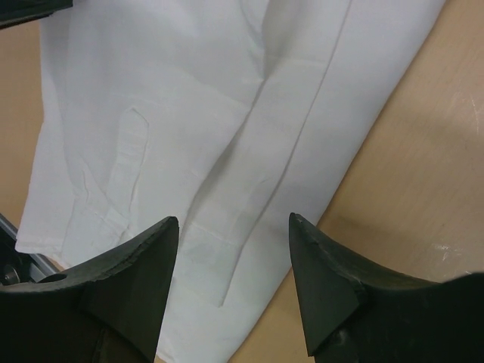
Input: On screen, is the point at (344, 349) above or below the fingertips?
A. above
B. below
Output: B.
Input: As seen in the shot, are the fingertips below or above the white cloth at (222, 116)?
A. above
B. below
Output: B.
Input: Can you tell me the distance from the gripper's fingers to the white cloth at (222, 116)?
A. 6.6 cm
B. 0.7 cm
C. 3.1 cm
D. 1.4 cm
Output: A.
